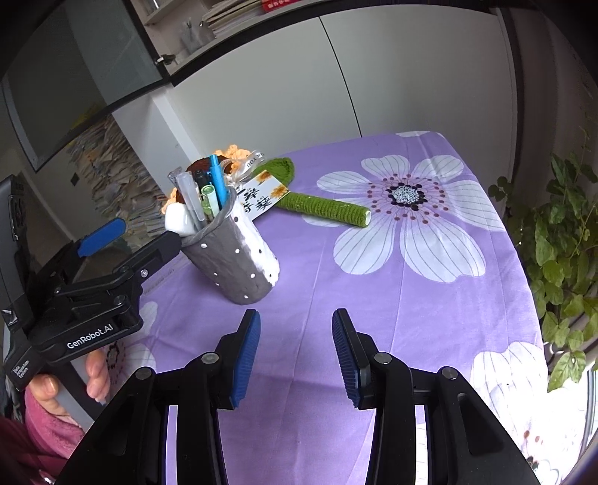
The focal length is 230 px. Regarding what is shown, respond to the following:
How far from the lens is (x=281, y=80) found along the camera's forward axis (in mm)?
495

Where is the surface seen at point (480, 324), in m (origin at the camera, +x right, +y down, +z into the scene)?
(0.142, 0.053, 0.130)

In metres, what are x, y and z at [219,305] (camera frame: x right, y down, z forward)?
(-0.086, 0.056, 0.243)

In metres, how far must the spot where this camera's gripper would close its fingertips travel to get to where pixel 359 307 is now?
0.076

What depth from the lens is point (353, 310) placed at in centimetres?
18.6

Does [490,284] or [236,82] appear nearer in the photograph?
[490,284]

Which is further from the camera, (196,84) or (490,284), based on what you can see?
(196,84)

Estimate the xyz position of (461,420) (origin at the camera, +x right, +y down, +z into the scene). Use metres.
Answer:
(0.049, 0.049, 0.042)

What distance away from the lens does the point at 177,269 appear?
326 millimetres

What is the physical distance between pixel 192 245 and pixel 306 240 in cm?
13.4

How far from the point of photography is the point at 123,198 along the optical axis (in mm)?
1044

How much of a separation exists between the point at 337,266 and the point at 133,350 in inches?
11.50

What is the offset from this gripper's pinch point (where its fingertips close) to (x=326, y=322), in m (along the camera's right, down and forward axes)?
(0.024, 0.020, 0.058)

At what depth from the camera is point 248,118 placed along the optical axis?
60.2cm

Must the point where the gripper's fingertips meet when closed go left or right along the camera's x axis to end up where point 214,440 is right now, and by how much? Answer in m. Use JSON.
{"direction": "left", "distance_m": 0.022}

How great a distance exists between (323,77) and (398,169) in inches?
15.58

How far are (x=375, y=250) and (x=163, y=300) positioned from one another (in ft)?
0.937

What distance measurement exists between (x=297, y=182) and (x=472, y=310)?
30.6 cm

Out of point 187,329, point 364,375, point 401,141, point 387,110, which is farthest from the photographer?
point 387,110

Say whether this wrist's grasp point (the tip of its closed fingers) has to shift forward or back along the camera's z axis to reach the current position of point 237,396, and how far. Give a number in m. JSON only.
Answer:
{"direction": "back", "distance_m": 0.064}

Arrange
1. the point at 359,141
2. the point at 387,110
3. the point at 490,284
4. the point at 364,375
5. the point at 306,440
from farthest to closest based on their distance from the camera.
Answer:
1. the point at 387,110
2. the point at 359,141
3. the point at 490,284
4. the point at 306,440
5. the point at 364,375

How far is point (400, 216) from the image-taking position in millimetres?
235

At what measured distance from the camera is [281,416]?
14.3 centimetres

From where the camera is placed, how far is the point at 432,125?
1.627ft

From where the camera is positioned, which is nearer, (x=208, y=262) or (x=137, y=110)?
(x=208, y=262)

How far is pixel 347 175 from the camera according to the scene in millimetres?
326

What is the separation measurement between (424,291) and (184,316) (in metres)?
0.260
